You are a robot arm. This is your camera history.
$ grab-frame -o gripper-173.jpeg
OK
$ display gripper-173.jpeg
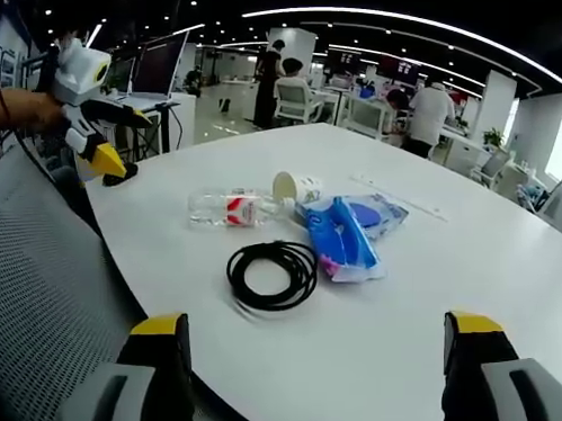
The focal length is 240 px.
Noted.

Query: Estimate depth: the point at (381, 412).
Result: 15.2 cm
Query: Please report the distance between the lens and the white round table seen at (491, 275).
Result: 32.1 cm
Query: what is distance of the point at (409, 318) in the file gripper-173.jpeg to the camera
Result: 25.5 cm
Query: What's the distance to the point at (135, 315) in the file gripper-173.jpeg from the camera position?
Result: 23.5 cm
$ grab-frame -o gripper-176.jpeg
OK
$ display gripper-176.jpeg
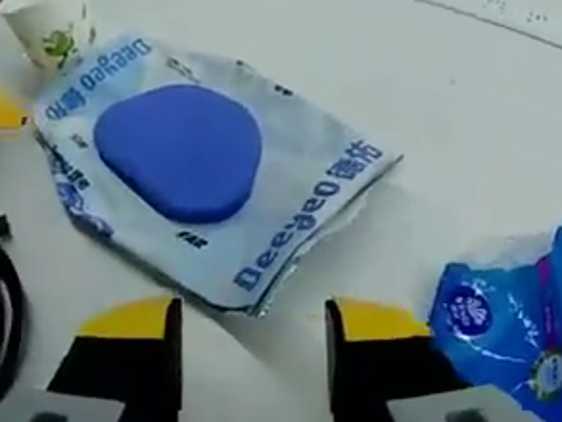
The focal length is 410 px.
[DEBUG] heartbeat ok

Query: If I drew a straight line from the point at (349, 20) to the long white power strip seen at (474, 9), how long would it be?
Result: 11.6 cm
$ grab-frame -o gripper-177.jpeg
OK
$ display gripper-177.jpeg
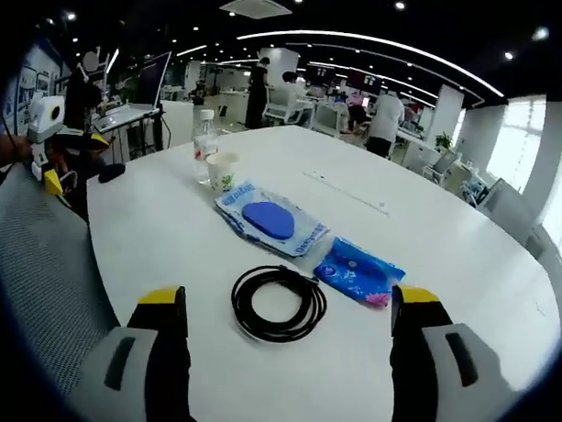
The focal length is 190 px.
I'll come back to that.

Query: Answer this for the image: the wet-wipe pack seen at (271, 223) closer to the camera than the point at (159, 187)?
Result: yes
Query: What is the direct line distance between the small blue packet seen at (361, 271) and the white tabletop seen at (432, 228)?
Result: 36.1 cm
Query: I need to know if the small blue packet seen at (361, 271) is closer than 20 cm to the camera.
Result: no
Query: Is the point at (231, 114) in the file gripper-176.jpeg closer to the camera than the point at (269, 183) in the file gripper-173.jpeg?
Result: yes
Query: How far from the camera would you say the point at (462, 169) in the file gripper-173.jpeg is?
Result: 237.3 cm
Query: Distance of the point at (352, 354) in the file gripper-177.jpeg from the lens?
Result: 18.3 cm
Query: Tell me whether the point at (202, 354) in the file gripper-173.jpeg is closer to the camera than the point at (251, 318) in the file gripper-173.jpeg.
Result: yes
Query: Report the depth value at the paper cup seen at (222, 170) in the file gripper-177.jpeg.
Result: 37.9 cm
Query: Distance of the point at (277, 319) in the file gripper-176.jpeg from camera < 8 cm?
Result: no
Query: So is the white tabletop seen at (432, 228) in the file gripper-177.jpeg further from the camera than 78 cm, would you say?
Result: no
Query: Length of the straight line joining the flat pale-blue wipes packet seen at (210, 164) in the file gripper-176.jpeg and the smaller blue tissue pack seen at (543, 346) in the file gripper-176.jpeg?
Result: 16.7 cm
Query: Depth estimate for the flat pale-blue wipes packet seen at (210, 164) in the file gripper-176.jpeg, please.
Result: 19.7 cm
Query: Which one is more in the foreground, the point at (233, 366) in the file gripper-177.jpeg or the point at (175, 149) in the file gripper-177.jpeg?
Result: the point at (233, 366) in the file gripper-177.jpeg
